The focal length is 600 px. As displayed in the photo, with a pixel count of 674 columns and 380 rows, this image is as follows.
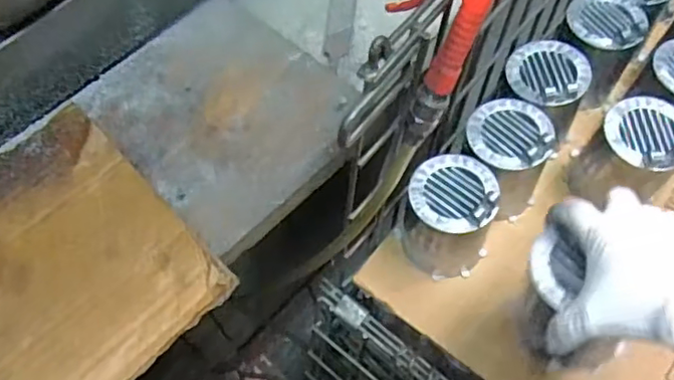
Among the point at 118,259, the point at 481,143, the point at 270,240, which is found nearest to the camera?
the point at 118,259

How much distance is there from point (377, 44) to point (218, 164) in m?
0.16

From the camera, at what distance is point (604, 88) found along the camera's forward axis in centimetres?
73.6

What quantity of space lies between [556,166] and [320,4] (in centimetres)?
34.8

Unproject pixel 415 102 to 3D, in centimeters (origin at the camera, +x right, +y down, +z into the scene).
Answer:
(5.7, -6.5, 44.3)

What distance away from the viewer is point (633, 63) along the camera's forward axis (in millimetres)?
783

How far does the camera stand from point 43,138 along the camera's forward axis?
45.1 cm

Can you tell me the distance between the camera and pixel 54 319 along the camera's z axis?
14.85 inches

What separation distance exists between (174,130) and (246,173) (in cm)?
7.2

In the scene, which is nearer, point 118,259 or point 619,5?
point 118,259

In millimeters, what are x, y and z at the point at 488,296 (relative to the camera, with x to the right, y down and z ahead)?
(164, 115, 655)

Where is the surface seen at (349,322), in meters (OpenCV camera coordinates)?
(0.014, 0.154, 0.697)

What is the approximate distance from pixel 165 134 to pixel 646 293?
1.155 feet

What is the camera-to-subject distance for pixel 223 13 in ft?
1.72

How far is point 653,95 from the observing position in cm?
66.4

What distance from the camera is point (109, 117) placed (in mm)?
465

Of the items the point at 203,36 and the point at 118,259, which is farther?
the point at 203,36

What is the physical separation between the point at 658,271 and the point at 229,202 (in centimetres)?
28.8

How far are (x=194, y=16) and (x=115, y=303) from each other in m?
0.27

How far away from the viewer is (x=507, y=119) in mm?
635

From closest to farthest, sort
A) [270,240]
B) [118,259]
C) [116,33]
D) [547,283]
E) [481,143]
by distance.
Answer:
[118,259], [547,283], [116,33], [481,143], [270,240]

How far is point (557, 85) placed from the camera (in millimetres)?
642

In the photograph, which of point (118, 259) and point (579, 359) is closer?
point (118, 259)
